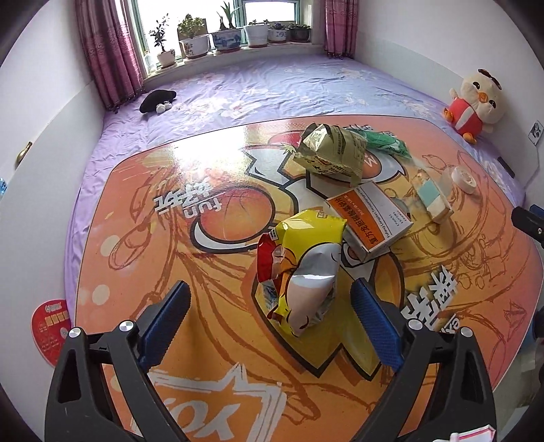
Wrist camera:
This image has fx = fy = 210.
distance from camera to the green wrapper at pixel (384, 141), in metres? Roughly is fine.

~0.21 metres.

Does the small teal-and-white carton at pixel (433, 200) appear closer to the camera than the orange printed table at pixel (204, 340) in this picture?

No.

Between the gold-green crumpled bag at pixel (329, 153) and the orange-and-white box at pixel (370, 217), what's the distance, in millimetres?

~52 millimetres.

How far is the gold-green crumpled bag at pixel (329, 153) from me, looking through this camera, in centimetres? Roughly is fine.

~13 centimetres.

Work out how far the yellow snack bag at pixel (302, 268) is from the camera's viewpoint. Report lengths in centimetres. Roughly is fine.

~10 centimetres.

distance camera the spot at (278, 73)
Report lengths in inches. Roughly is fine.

~44 inches.

